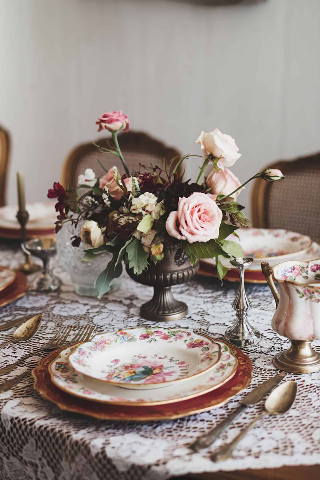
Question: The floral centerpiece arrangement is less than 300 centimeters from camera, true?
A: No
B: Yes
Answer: B

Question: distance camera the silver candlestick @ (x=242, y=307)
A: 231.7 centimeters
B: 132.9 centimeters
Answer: B

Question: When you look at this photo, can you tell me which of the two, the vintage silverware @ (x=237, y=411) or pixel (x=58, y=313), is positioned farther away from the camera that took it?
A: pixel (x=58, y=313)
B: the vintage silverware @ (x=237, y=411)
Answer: A

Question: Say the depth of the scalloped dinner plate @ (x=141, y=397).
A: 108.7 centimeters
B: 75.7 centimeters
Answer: A

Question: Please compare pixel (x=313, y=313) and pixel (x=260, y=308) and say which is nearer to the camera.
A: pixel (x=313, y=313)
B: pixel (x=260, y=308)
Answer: A

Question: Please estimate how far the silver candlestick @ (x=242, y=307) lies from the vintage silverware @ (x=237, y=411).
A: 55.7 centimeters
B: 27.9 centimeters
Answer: B

